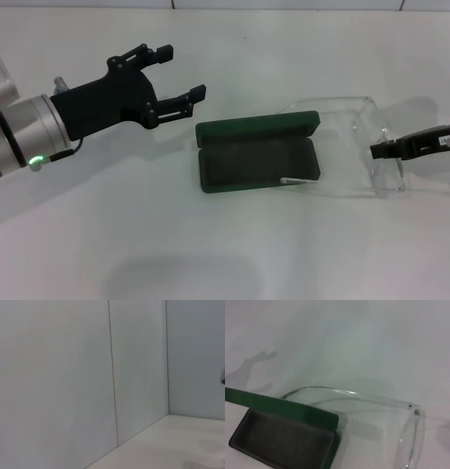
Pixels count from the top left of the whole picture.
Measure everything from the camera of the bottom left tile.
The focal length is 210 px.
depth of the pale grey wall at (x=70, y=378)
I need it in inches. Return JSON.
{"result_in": 19.0}
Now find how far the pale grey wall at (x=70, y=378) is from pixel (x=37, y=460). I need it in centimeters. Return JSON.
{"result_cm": 18.2}
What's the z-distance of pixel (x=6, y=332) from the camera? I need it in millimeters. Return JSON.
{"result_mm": 367}
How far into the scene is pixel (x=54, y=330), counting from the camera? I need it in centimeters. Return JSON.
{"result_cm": 44.4}
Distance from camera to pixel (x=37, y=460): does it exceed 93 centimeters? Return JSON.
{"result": false}
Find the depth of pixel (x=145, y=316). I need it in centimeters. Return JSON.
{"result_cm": 73.6}
